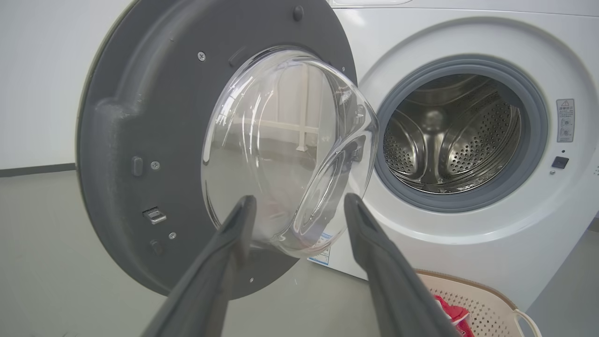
### How far away from the viewer does pixel 484,15 sit, in metres? Roughly is fine.
0.39 m.

### Please determine how far apart pixel 437,32 and pixel 249,140 are. [metres] Roughly is fine.
0.45 m.

### Who's closer to the camera, pixel 189,58 or pixel 249,140?
Pixel 189,58.

### How far is pixel 437,32 from me, looking through this camera, in metres? Roughly is fine.
0.44 m.

### Need depth of pixel 491,178 from the camera. [metres] Roughly is fine.
0.51 m.

